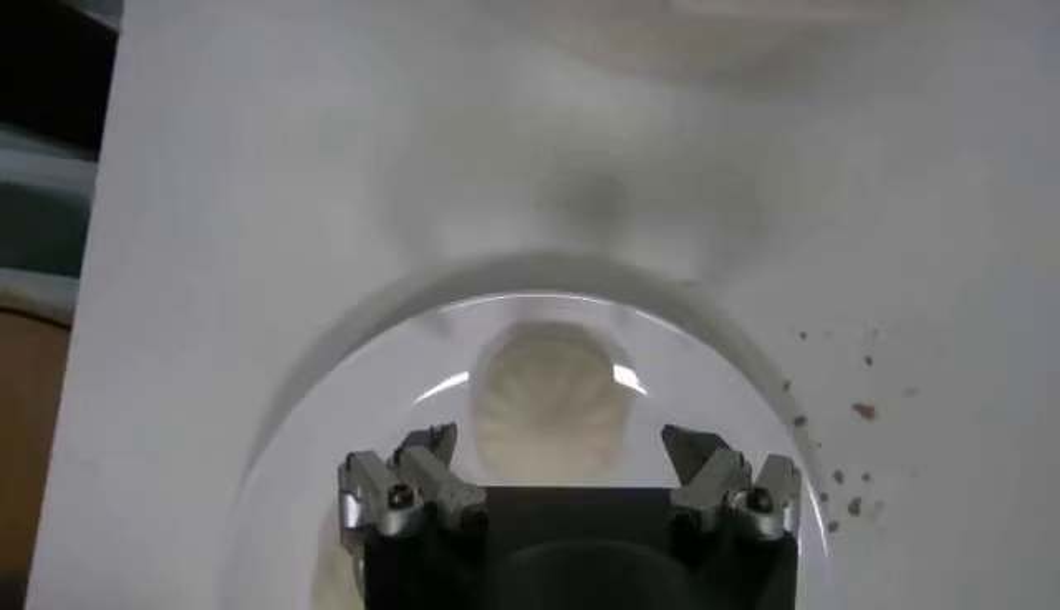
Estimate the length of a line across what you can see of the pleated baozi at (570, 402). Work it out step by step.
True span ≈ 8.6 cm
Edge pixels: (473, 396), (630, 407)
Span in the image = √((630 − 473)² + (407 − 396)²) = 157 px
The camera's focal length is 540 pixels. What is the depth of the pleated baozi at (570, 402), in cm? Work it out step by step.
Distance = focal length × true span ÷ span in the image = 540 × 8.6 ÷ 157 = 29.6 cm
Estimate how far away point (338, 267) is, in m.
0.298
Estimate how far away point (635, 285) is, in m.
0.311
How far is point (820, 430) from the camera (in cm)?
31.7
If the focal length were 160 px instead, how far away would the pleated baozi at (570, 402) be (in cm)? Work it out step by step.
Distance = focal length × true span ÷ span in the image = 160 × 8.6 ÷ 157 = 8.8 cm
